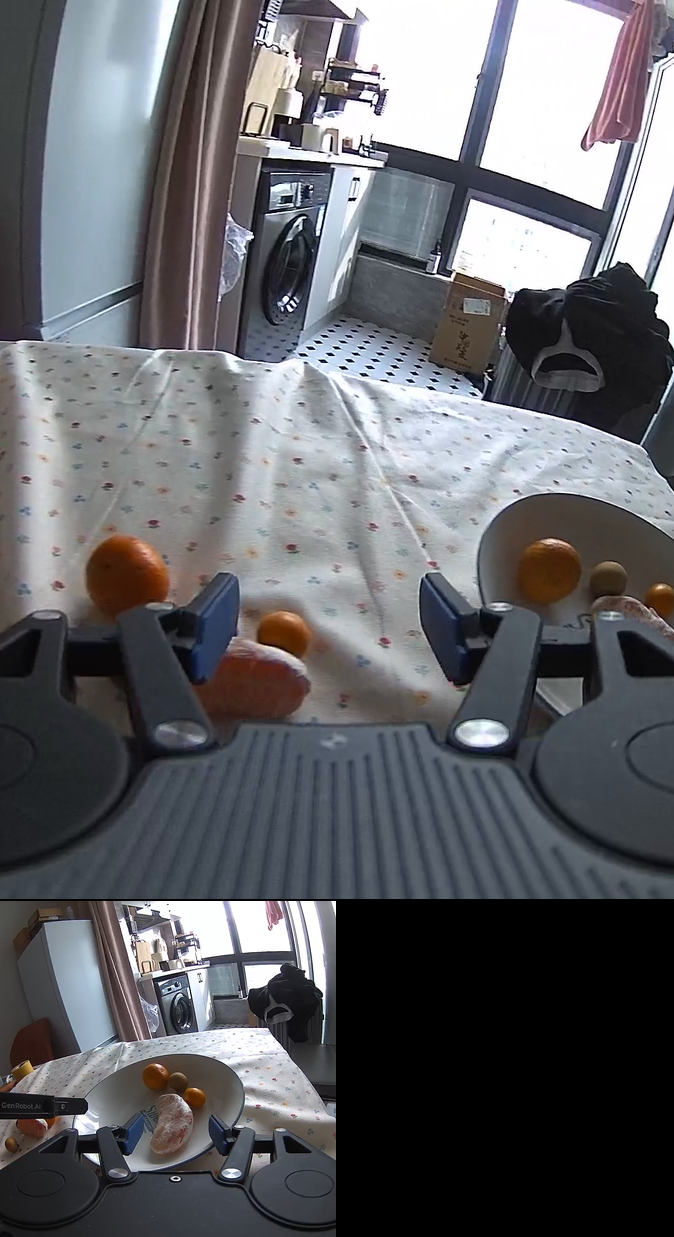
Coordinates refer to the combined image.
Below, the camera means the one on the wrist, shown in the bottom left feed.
Depth check: which is nearer the camera, the point at (x=272, y=1021) or the wrapped peeled segment at (x=174, y=1125)?
wrapped peeled segment at (x=174, y=1125)
Pick the nearer of the orange at (x=156, y=1076) and the white bowl at (x=232, y=1082).
white bowl
the depth at the point at (x=172, y=949), in centimeters? A rough figure will do. Number only.
243
The point at (x=301, y=972): less than 200 cm from camera? True or false?
True
Which one is farther, camera-wise: the point at (x=209, y=1158) or the point at (x=42, y=1041)?
point at (x=42, y=1041)
Is it the point at (x=145, y=989) or the point at (x=143, y=936) that's farther from the camera?
point at (x=143, y=936)
